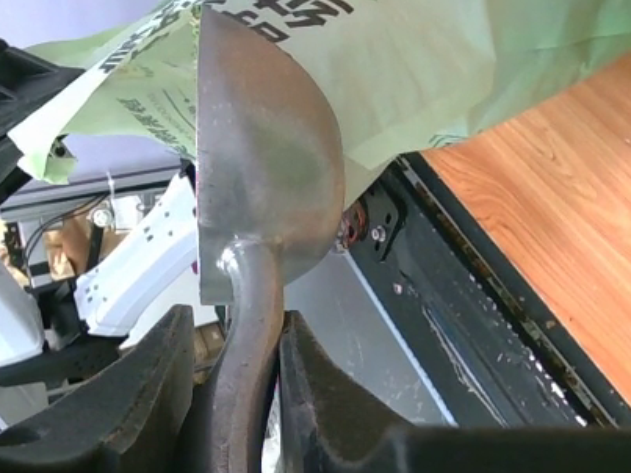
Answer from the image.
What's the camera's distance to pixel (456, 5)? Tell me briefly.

It's roughly 20.8cm from the lens.

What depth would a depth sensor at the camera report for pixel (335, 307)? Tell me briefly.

About 67.8cm from the camera.

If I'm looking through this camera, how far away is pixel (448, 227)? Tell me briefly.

The camera is 49.3cm from pixel (448, 227).

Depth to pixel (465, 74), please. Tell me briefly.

Estimated at 20.7cm.

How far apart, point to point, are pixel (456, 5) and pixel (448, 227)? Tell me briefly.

29.9cm

